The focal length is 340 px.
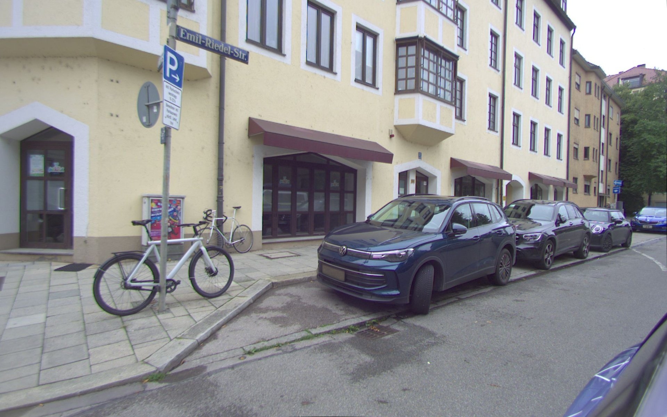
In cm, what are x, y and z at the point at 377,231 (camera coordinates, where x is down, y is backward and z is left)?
(38, -517, -73)

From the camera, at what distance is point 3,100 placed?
21.9 feet

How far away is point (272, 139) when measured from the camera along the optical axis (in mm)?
8220

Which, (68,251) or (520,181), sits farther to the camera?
(520,181)

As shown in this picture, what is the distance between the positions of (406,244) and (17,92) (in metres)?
7.79

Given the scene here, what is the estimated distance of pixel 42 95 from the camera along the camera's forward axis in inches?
261

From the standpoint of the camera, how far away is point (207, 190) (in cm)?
801

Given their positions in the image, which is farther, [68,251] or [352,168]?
[352,168]

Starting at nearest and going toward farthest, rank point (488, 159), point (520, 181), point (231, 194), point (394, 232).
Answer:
point (394, 232), point (231, 194), point (488, 159), point (520, 181)

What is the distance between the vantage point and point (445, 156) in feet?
48.7

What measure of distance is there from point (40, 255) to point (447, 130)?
12857 mm

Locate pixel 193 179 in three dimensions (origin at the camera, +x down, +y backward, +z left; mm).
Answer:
(-549, -7814, 3077)

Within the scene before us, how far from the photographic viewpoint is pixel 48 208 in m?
7.13

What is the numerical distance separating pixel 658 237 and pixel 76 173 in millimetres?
22470

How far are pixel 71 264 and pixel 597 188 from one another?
40630 mm

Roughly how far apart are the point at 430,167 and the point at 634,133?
50.4m

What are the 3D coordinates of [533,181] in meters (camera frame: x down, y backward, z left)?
(-1.40, -21.96, -13.05)

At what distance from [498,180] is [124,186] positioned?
58.0ft

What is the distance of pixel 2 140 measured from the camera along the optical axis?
6780 mm

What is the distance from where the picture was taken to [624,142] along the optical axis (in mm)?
46542

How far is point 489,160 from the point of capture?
17.7 meters

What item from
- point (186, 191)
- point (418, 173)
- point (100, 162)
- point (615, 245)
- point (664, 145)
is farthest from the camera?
point (664, 145)

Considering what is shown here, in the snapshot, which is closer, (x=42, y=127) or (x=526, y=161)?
(x=42, y=127)
